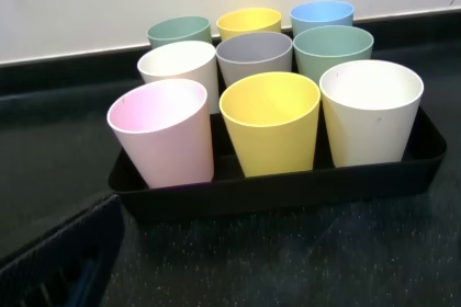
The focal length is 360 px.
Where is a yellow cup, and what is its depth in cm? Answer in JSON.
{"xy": [270, 101], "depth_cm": 29.9}
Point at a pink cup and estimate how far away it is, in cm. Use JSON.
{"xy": [157, 115], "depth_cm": 30.3}
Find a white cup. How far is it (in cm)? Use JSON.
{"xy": [370, 88], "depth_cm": 29.4}
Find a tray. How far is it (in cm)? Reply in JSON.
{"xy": [233, 194], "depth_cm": 27.3}
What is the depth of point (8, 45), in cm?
47.5
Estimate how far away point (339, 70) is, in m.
0.289
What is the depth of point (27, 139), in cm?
41.4
